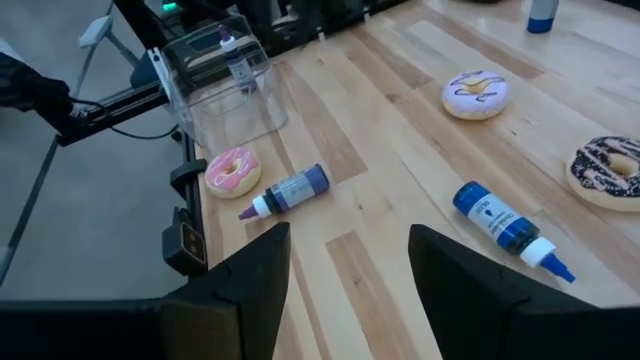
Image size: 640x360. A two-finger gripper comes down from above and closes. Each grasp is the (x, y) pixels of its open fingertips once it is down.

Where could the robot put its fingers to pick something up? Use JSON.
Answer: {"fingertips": [[480, 256], [515, 207]]}

